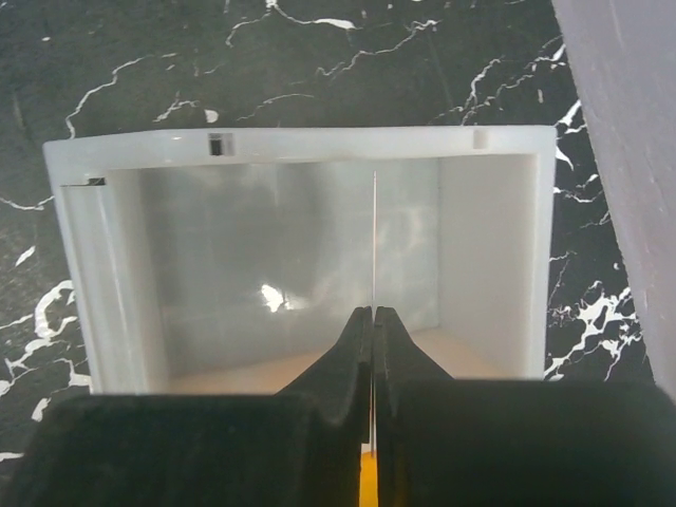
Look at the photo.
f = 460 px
> The point at [635, 32] or the point at [551, 336]: which one is nearer the camera?
the point at [635, 32]
> Tell me how far into the scene the point at [18, 439] sits, measured from the camera.
21.2 cm
> the camera and the point at [3, 394] more than 49 cm apart? True or false?
false
> How much distance separates the camera from the point at [370, 205]?
23.6 cm
> Find the depth of the point at [470, 96].
24.2 cm
> How far do you reckon the point at [3, 394] is from the point at [370, 205]?
18.2 cm
> Depth to the point at [480, 112], please.
24.5 cm
> Between the point at [635, 32] and the point at [480, 112], what's the distance?
8.6 cm
